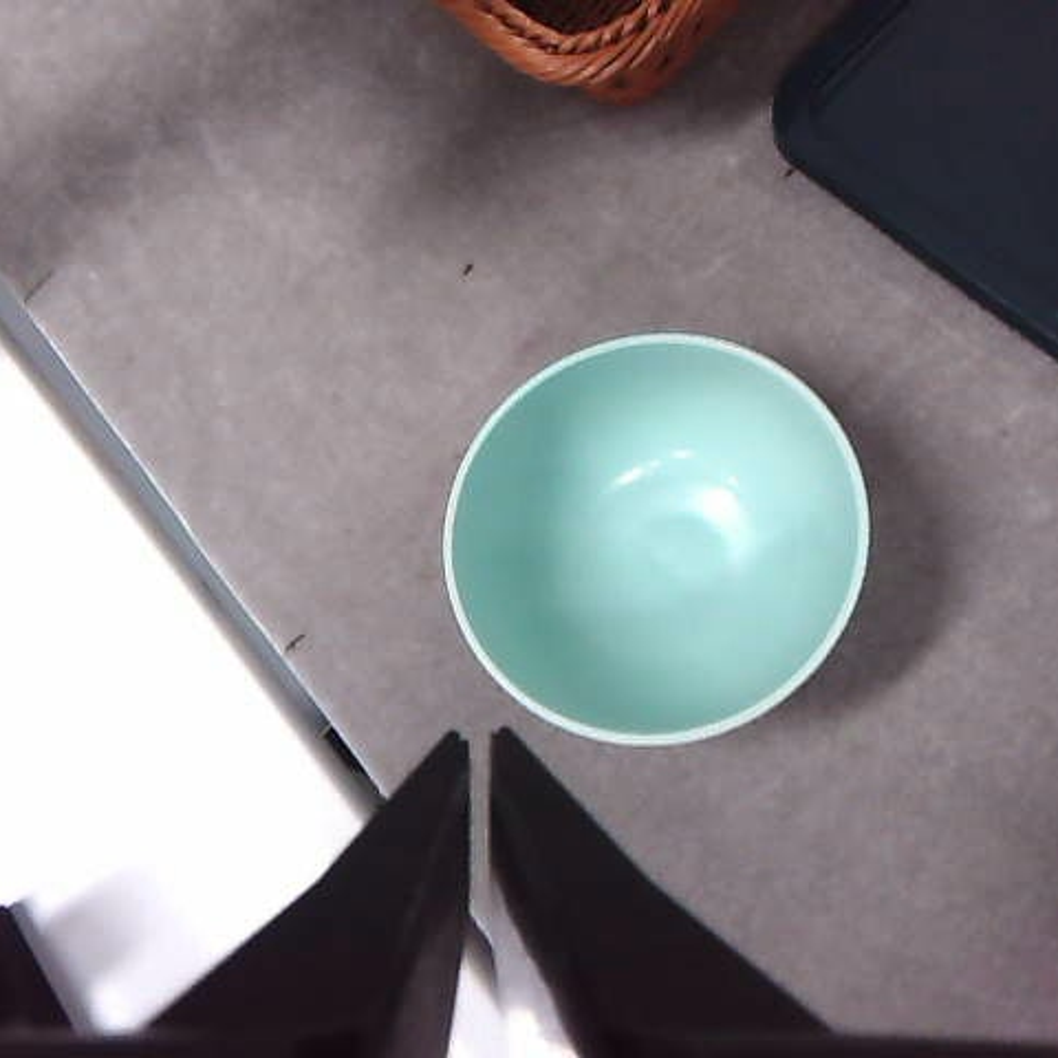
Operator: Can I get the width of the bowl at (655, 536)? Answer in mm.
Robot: Around 111 millimeters across.
